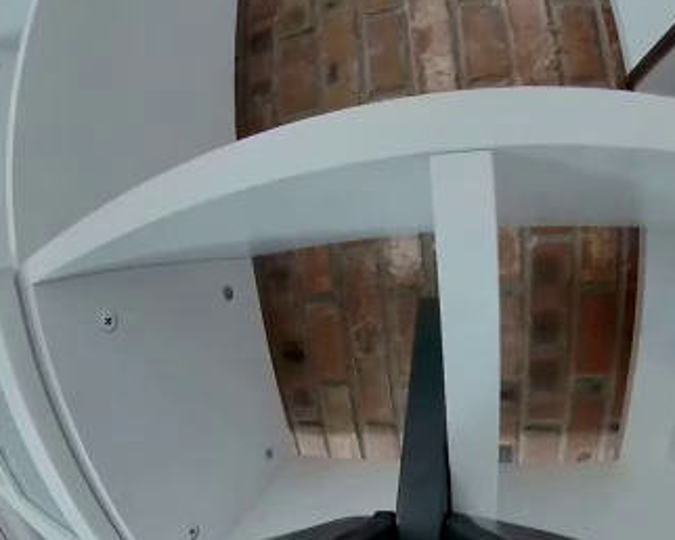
Input: So how far away from us is pixel 393,310 in this picture, in inches? Digits only.
Output: 15.6
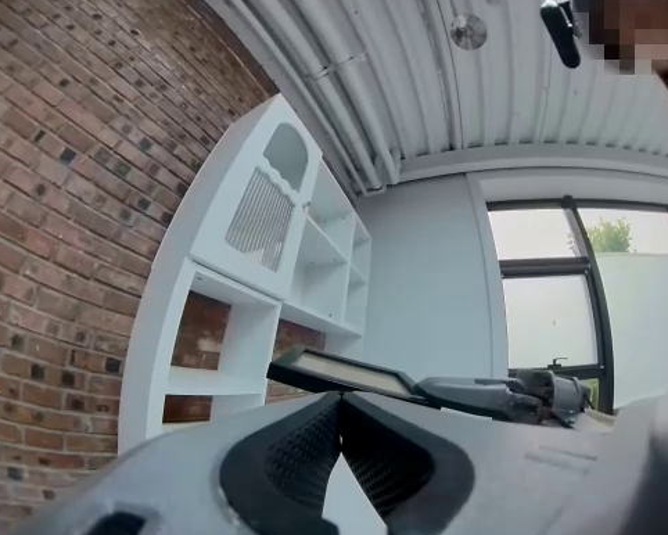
Input: So how far away from us is pixel 363,222 in this picture, in inches? Digits only.
Output: 74.9
